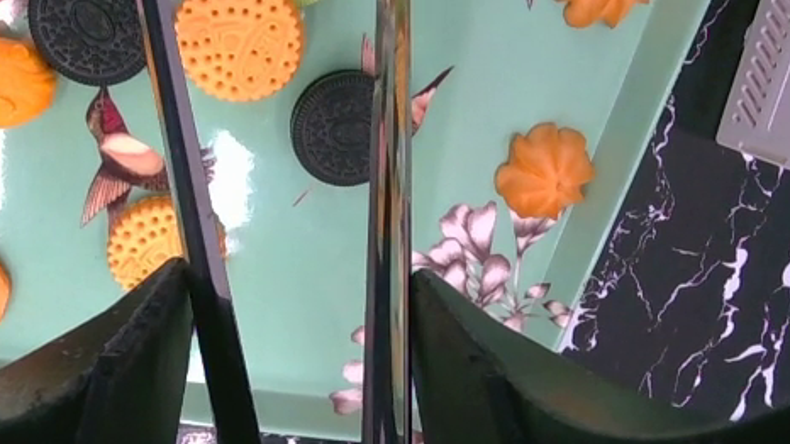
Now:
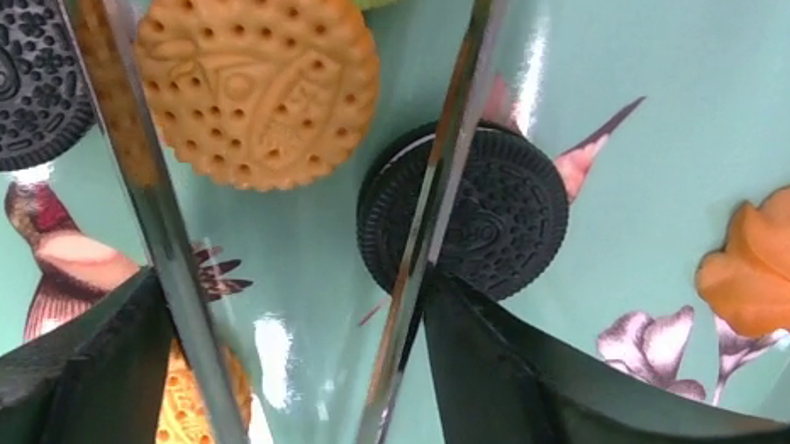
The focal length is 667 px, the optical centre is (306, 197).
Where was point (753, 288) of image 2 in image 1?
[523, 183]
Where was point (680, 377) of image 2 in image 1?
[493, 252]
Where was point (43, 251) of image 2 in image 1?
[105, 146]
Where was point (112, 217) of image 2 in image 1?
[150, 126]
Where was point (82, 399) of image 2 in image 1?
on the gripper
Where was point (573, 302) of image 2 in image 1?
[423, 195]
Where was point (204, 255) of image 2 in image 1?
[203, 152]
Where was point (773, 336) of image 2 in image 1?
[546, 225]
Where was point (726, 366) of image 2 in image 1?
[520, 245]
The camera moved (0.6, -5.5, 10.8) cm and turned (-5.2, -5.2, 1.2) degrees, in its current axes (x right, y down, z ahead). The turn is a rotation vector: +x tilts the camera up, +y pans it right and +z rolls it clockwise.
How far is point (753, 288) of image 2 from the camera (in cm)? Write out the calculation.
Match in image 1: (523, 183)
Lens distortion: small
Without the rotation = (523, 183) rotated by (5.2, 5.2, -1.2) degrees = (593, 115)
Disparity in y = 115 - 288 = -173 px
Pixels from centre = 115 - 197 = -82 px
Depth = (focal length · move down - pixels from centre · move ahead) / disparity = (667 · (-5.5) - (-82) · 10.8) / (-173) = (-3668.5 - (-885.6)) / (-173) = -2782.9 / (-173) = 16.1 cm
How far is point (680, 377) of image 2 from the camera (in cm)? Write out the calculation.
Match in image 1: (493, 252)
Lens distortion: small
Without the rotation = (493, 252) rotated by (5.2, 5.2, -1.2) degrees = (560, 187)
Disparity in y = 187 - 377 = -190 px
Pixels from centre = 187 - 197 = -10 px
Depth = (focal length · move down - pixels from centre · move ahead) / disparity = (667 · (-5.5) - (-10) · 10.8) / (-190) = (-3668.5 - (-108)) / (-190) = -3560.5 / (-190) = 18.7 cm
